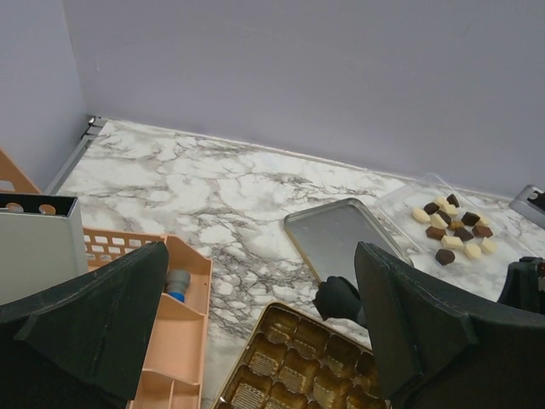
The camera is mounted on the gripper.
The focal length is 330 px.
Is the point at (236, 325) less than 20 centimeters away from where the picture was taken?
no

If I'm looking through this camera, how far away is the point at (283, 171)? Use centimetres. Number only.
70.1

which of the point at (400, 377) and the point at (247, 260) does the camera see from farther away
point at (247, 260)

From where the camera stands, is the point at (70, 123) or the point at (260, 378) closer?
point at (260, 378)

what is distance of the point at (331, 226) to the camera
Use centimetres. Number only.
62.2

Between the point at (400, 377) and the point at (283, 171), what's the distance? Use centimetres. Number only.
61.8

